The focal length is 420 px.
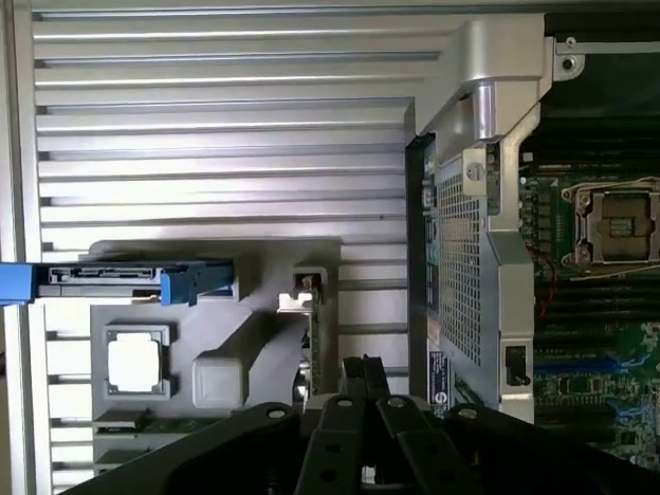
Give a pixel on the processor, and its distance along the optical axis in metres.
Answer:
(138, 365), 0.346 metres

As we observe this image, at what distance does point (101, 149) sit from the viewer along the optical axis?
1.199 feet

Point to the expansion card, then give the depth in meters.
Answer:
(308,345), 0.295 meters

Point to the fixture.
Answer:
(236,259)

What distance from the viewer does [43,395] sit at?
36.9cm

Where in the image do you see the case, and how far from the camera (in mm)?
(490,206), 213 mm

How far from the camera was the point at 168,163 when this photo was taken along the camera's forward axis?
36.5 centimetres

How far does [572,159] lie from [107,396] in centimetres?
44.1

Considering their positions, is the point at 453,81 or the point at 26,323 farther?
the point at 26,323

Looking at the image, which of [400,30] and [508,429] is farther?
[400,30]

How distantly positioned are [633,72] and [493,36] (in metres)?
0.10

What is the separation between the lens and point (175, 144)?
365 millimetres

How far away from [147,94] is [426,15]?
25.3 centimetres

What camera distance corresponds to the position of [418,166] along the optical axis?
347mm

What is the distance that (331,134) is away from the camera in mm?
365

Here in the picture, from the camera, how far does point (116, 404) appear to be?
1.178 feet

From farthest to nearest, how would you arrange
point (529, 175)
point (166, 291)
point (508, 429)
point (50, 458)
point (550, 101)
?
point (50, 458), point (529, 175), point (550, 101), point (166, 291), point (508, 429)

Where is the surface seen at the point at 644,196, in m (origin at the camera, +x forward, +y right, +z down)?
(0.345, 0.264, -0.043)

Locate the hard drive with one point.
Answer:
(109,278)

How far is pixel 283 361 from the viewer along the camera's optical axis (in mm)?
359

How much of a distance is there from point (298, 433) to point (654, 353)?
1.251 ft

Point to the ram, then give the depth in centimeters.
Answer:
(151, 423), 35.5 centimeters

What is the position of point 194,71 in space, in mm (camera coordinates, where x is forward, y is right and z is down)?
(364, -119, -154)
